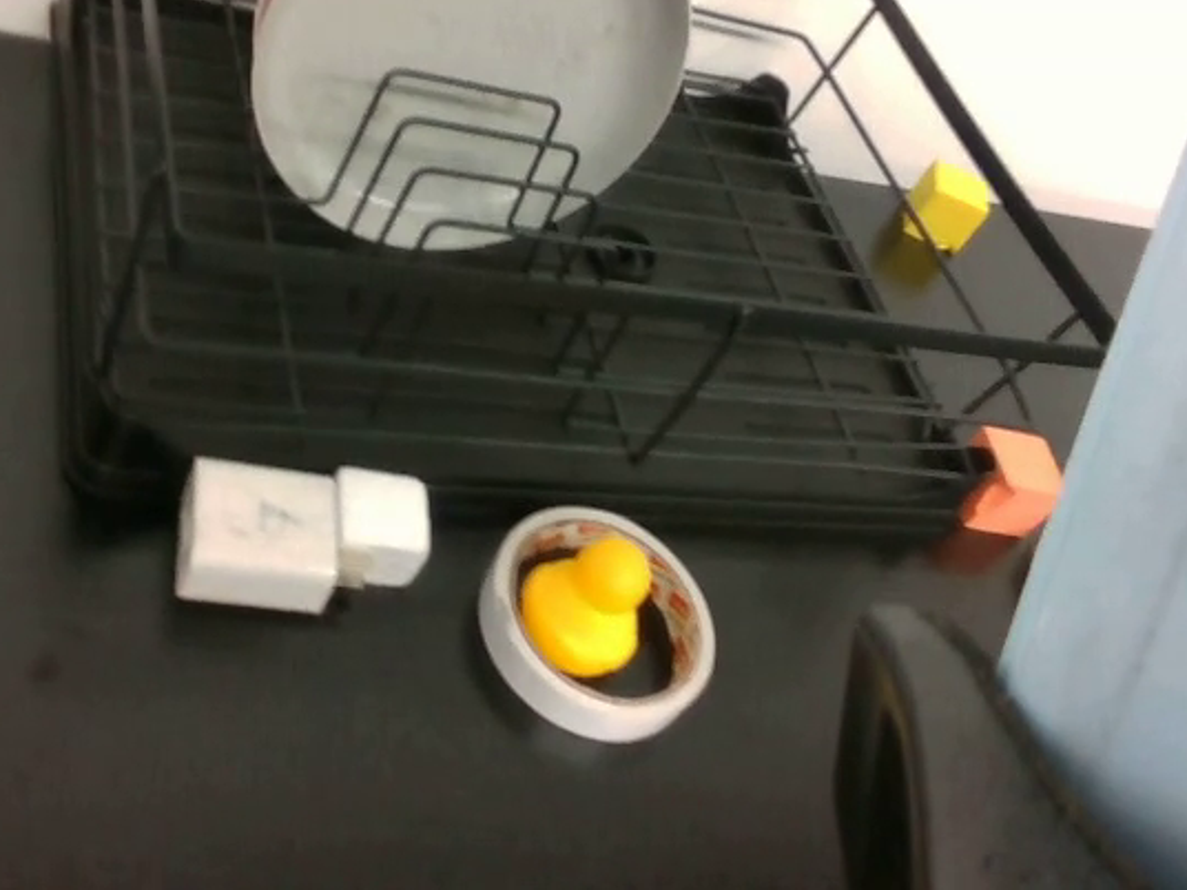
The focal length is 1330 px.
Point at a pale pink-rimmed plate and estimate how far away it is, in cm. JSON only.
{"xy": [475, 38], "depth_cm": 60.0}
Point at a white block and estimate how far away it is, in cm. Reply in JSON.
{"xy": [300, 534], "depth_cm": 49.2}
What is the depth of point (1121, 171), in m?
0.923
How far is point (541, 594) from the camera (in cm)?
52.0
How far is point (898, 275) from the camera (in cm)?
79.6
